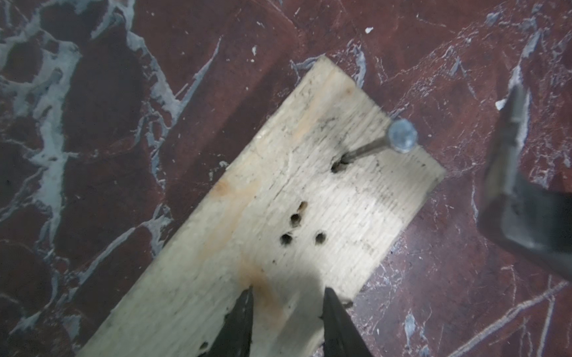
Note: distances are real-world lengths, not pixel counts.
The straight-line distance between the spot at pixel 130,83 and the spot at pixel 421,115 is 18.5cm.
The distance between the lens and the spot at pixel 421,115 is 14.4cm.
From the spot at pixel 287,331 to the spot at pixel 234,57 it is 14.4cm.
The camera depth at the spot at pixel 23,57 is 13.2cm.
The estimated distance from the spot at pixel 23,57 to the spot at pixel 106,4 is 5.7cm.
